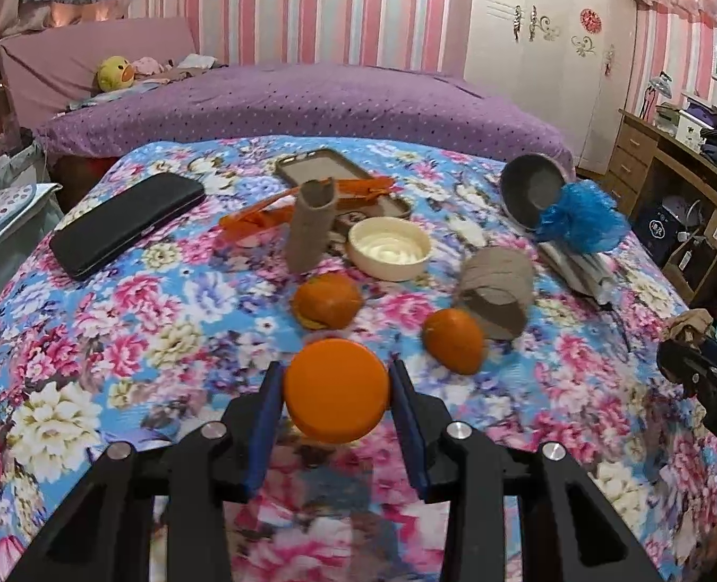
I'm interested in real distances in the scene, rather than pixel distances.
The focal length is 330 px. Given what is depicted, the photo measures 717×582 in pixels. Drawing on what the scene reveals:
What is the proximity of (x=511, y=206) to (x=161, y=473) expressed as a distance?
1.158 feet

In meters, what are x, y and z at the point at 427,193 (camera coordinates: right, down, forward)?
(0.071, -0.098, 0.317)

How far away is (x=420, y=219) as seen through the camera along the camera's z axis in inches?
11.39

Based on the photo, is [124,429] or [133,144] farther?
[133,144]

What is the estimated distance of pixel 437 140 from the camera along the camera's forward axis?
0.89 meters

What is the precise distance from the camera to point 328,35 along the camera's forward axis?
6.908 ft

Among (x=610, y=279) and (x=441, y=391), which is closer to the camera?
(x=441, y=391)

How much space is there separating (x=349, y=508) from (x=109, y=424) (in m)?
0.12

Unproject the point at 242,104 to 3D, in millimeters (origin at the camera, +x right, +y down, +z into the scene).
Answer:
(-334, -553, 813)

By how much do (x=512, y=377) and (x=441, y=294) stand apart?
75 millimetres

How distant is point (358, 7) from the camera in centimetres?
193.6

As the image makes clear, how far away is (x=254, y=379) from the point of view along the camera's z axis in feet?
0.52

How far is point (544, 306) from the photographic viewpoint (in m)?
0.22

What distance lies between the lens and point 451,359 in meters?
0.17

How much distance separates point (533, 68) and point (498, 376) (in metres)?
2.60

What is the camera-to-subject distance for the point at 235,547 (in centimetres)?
9.2

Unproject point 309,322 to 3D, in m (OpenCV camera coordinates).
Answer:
(-0.028, 0.018, 0.187)

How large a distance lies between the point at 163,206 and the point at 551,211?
0.35m

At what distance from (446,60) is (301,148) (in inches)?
103.96

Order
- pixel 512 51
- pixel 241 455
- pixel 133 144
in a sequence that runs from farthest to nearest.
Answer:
pixel 512 51 > pixel 133 144 > pixel 241 455

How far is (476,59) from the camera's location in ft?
5.74

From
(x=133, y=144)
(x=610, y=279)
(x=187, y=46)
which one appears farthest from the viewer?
(x=187, y=46)

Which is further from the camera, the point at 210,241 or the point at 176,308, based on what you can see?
the point at 210,241
